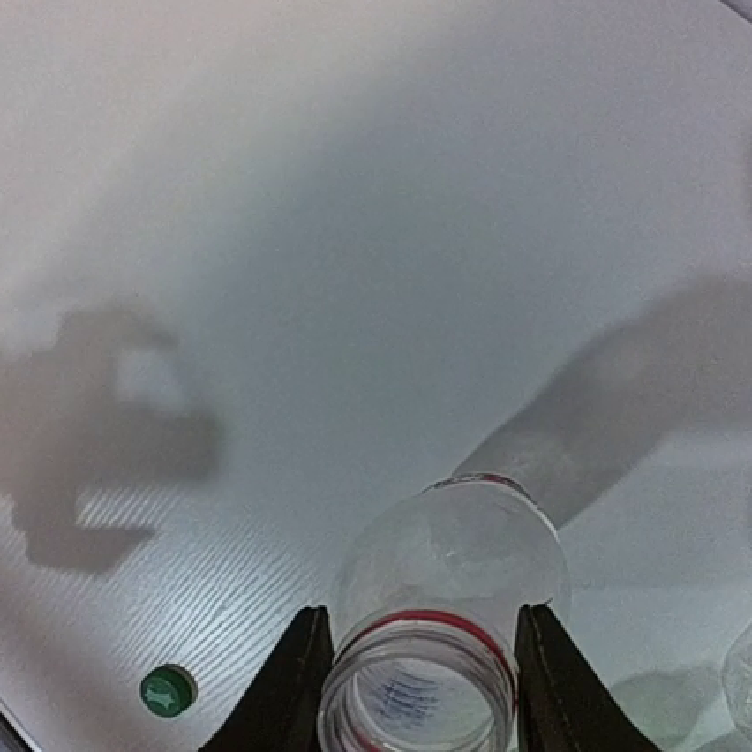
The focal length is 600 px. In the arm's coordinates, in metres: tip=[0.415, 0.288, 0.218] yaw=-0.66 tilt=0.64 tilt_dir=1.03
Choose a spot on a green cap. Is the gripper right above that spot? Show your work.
Green cap: at (168, 691)
Going straight down, the gripper lands at: (426, 626)
Offset right in the picture ≈ -0.163 m
Offset up in the picture ≈ -0.108 m
Picture right, in the arm's axes = (cos(yaw), sin(yaw)) = (cos(-0.66), sin(-0.66)) = (0.790, -0.613)
Picture up, in the arm's axes = (-sin(yaw), cos(yaw)) = (0.613, 0.790)
Move = offset right · picture right + offset up · picture up = -0.163 · (0.790, -0.613) + (-0.108) · (0.613, 0.790) = (-0.195, 0.015) m
Goal = tip + move = (0.415, 0.288) + (-0.195, 0.015) = (0.220, 0.303) m
Distance to move = √((-0.195)² + 0.015²) = 0.196 m
Lined up (within 0.02 m)? 0.196 ≥ 0.02, so no
